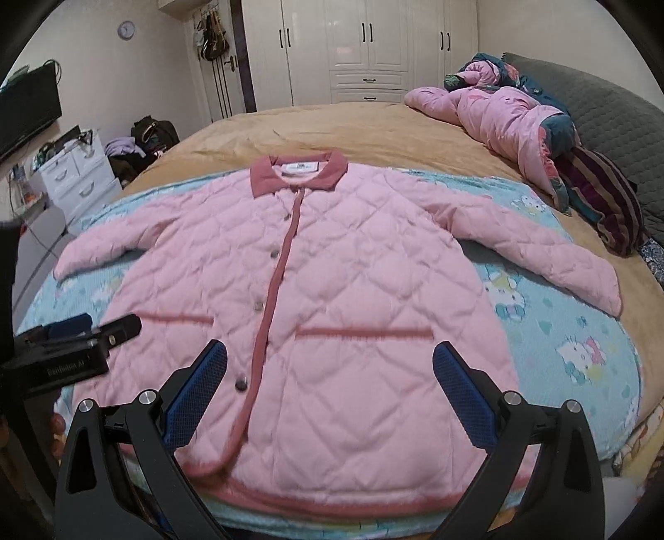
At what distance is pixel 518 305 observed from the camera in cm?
28.5

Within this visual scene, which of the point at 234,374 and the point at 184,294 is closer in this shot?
the point at 234,374

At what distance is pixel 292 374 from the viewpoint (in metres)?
0.220

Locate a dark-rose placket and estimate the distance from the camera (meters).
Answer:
(274,290), 0.303 meters

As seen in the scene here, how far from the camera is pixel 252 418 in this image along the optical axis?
19.0cm

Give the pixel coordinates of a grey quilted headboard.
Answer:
(609, 108)

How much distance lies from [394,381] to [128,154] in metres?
2.014

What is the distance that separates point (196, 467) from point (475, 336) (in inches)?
11.81

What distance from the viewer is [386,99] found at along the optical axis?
2.097 metres

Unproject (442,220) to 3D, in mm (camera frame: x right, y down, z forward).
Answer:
(179, -85, 374)

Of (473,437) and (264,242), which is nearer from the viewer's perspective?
(473,437)

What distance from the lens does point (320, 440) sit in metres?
0.167

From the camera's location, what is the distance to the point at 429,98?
1.117m

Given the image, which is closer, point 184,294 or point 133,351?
point 133,351

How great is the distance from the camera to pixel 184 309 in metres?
0.283

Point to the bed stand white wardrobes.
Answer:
(364, 50)

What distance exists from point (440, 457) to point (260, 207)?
467 mm

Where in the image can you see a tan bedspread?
(352,128)

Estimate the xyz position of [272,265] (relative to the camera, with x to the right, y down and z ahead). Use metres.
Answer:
(-0.079, -0.010, 0.342)

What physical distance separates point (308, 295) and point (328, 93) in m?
2.556

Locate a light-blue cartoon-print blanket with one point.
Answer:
(577, 345)

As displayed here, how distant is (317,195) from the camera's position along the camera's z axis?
0.474m

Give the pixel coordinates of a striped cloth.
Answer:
(601,195)
